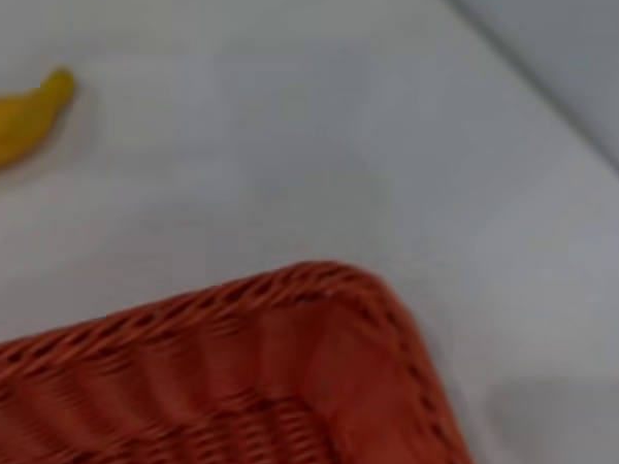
Query: Please report the distance between the lens and the banana at pixel (15, 123).
A. 388 mm
B. 263 mm
Result: A. 388 mm
Query: point (591, 288) further from lens than point (230, 97)
A. No
B. Yes
Result: A. No
Query: How far is point (594, 122) from where the picture was taken?
A. 849 mm
B. 412 mm
C. 1746 mm
D. 3593 mm
Result: B. 412 mm
Query: Find the depth of point (290, 131).
A. 752 mm
B. 415 mm
Result: B. 415 mm
Query: Camera distance of point (480, 334)?
A. 355 mm
B. 200 mm
Result: A. 355 mm
Query: how about point (220, 197), is it farther than 940 mm from the camera
A. No
B. Yes
Result: A. No
Query: Find the depth of point (310, 152).
A. 409 mm
B. 125 mm
C. 226 mm
D. 737 mm
Result: A. 409 mm
